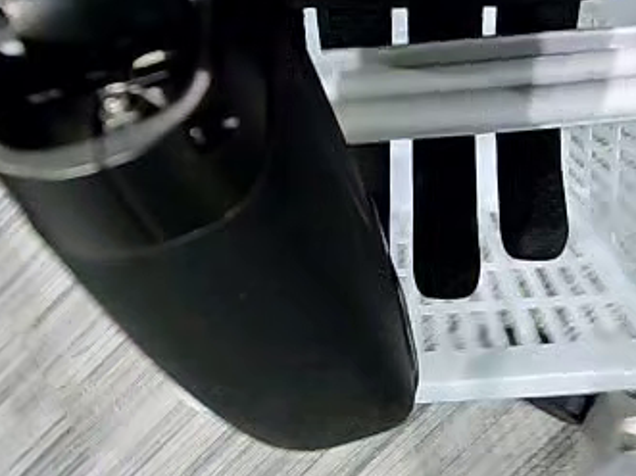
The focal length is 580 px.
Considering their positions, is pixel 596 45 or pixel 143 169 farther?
pixel 596 45

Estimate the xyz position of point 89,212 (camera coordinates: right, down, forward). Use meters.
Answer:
(-0.020, -0.003, 0.055)

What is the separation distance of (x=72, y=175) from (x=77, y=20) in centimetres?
1.5

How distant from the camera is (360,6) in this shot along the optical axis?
8.1cm

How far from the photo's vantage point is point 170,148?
0.05 m

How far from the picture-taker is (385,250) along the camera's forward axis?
0.08m

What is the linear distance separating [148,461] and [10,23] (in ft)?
2.55

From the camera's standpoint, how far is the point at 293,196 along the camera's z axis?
6.1cm

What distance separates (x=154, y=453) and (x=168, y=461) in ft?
0.07

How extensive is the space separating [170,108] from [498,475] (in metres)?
0.64

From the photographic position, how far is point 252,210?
0.06m

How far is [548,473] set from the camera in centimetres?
58.5

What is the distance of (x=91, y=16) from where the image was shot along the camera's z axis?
0.05 metres

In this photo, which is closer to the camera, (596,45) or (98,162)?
(98,162)

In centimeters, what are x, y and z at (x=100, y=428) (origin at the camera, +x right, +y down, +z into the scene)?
(-26.1, 23.1, 79.0)

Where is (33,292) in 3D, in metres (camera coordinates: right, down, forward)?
(-0.373, 0.068, 0.855)

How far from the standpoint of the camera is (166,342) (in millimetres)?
70

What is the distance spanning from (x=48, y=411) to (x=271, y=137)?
863mm

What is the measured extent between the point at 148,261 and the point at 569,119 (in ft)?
0.30

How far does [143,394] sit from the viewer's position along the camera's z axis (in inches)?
30.43
